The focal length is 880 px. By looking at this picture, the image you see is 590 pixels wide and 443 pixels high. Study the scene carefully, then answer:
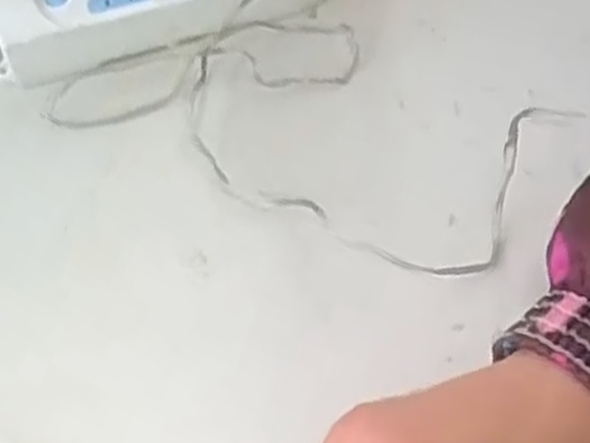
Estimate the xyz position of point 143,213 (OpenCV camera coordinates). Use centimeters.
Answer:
(-6.7, -0.4, 39.4)

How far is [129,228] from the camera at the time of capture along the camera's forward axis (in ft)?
1.27

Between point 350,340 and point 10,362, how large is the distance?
0.435 ft

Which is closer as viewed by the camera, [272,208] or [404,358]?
[404,358]

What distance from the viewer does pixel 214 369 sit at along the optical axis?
0.33 m

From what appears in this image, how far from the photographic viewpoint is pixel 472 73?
43.2 cm

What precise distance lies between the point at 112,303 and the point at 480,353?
0.15 metres

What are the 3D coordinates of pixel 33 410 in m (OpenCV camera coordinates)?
(-0.097, 0.070, 0.335)

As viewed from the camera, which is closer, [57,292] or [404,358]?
[404,358]

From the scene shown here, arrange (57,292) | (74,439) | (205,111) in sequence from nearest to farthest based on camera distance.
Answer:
(74,439) < (57,292) < (205,111)

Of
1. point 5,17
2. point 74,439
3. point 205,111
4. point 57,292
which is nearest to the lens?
point 74,439

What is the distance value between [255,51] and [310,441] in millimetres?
213

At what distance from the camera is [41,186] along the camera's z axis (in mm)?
414

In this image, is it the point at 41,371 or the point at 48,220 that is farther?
the point at 48,220

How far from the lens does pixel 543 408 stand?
250 millimetres

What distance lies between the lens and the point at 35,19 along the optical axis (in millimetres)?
478

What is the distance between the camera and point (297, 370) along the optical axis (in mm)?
327

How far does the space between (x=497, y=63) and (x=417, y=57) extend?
41 mm

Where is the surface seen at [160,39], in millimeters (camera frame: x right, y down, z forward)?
(-74, -100, 488)

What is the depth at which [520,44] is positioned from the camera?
43.6 cm

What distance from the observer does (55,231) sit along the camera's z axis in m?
0.39

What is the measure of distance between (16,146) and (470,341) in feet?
0.78
